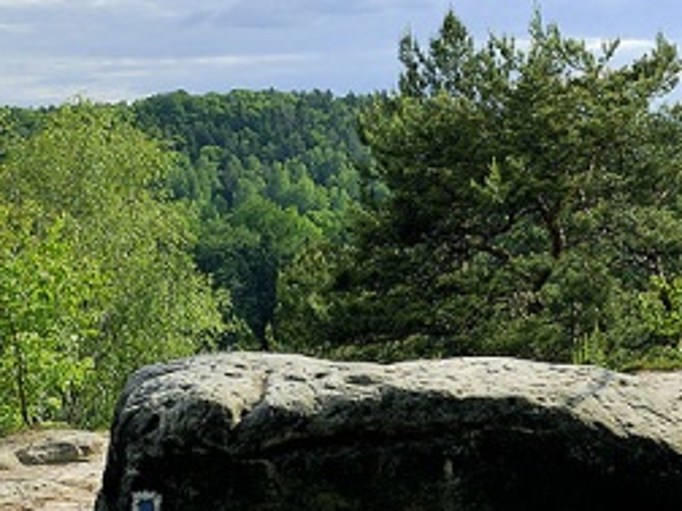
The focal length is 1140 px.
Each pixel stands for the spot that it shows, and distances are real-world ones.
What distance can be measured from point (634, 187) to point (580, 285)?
3021 mm

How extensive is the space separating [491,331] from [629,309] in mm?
3573

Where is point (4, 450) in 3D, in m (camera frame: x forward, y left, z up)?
(12.24, 3.33, -1.96)

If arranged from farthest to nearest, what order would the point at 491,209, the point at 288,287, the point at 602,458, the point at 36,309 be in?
the point at 288,287
the point at 491,209
the point at 36,309
the point at 602,458

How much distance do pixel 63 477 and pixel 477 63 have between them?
16.8 m

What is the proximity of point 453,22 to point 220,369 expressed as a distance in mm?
26461

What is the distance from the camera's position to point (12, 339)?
19.6 m

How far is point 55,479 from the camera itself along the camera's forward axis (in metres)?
11.1

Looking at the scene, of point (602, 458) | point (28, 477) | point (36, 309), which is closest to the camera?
point (602, 458)

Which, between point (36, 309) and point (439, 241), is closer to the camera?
point (36, 309)

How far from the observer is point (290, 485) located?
6393 millimetres

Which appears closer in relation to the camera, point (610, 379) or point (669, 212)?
point (610, 379)

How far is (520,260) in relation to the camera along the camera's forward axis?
23014mm

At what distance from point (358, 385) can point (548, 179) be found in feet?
55.4

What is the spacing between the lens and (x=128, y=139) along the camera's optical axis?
4287 cm

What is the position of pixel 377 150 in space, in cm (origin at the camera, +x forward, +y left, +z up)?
(2420, -81, 223)

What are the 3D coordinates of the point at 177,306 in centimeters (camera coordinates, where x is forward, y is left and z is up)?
(3826, 515, -165)

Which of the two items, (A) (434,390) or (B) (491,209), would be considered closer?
(A) (434,390)

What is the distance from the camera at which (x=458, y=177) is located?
2294cm

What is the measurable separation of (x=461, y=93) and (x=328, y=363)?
19.5 m

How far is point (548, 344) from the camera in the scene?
22551 mm

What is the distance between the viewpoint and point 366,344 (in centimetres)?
2396

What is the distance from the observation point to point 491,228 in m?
23.8
